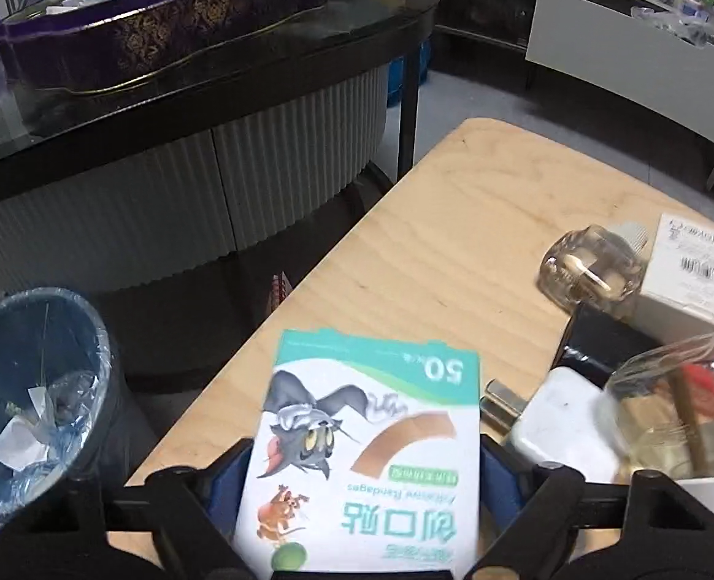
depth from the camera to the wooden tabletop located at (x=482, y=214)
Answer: about 26.0 cm
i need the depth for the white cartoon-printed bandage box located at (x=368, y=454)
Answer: about 11.7 cm
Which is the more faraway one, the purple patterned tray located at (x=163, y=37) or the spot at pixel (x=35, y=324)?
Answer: the spot at pixel (x=35, y=324)
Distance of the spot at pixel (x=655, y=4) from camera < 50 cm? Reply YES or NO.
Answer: NO
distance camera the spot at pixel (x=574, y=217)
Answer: about 26.2 cm
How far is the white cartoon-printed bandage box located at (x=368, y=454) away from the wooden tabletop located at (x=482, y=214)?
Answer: about 18.2 cm
